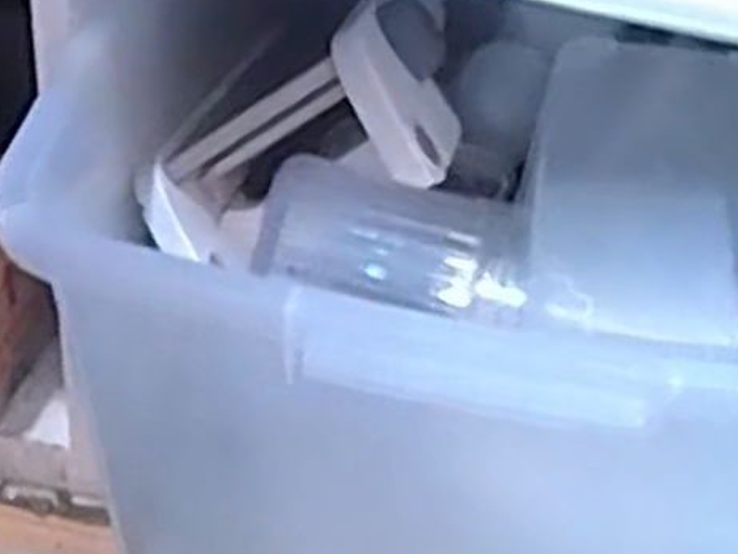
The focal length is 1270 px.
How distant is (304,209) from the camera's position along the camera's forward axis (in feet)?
1.702

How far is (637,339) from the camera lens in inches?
19.31

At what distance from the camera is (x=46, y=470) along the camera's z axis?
2.576ft

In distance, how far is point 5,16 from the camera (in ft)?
2.360

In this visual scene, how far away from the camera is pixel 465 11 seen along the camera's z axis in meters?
0.776

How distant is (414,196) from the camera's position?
540 mm

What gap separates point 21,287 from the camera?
744mm

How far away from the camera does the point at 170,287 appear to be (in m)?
0.471
